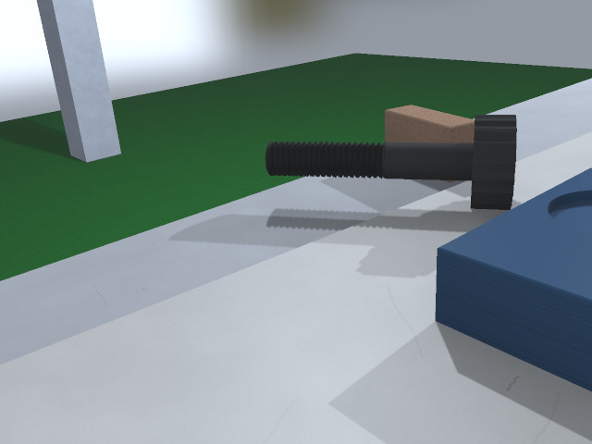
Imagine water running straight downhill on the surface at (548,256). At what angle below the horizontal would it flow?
Approximately 0°
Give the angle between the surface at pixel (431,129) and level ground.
Approximately 89°
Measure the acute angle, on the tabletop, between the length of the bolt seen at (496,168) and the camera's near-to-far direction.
Approximately 72°
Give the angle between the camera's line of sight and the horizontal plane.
Approximately 23°
